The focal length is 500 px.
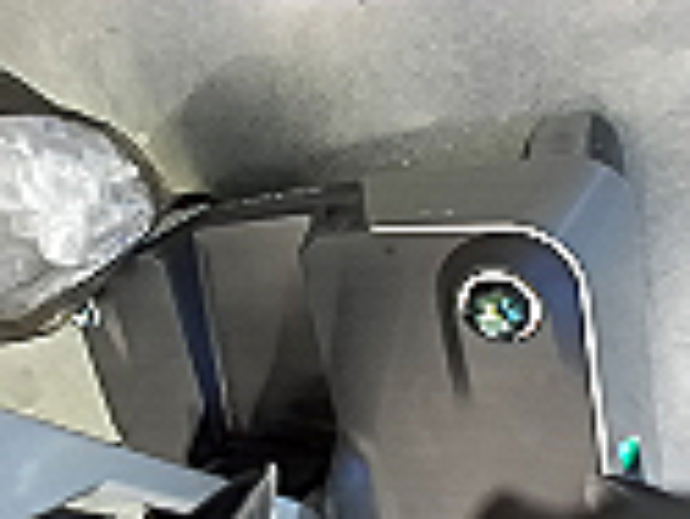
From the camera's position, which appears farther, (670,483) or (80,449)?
(670,483)

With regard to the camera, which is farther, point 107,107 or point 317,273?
point 107,107

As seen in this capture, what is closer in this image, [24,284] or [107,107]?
[24,284]

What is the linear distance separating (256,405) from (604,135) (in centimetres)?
45.6

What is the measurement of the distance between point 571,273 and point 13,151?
1.581 ft

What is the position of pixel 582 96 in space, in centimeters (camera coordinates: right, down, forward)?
(24.4, -16.8, 50.3)

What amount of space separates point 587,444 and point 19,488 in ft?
1.122

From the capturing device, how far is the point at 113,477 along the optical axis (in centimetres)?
31.2

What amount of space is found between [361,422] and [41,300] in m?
0.340

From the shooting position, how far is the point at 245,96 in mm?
724

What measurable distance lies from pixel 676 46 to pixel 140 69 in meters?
0.741

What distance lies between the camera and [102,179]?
497 millimetres

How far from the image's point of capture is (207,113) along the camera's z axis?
778 mm

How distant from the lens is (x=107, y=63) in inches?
33.55

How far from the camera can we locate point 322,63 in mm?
641

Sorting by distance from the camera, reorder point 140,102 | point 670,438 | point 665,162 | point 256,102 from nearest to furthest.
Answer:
point 665,162, point 670,438, point 256,102, point 140,102

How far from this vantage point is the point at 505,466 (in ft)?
1.236

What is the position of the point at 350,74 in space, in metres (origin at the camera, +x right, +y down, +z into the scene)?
(0.008, -0.233, 0.628)

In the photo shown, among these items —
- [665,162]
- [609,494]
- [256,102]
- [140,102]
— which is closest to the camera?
[609,494]

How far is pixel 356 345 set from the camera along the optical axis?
0.423 meters

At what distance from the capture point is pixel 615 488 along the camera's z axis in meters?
0.103

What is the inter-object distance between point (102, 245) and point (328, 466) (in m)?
0.318

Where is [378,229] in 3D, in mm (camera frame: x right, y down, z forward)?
(26, -23, 380)
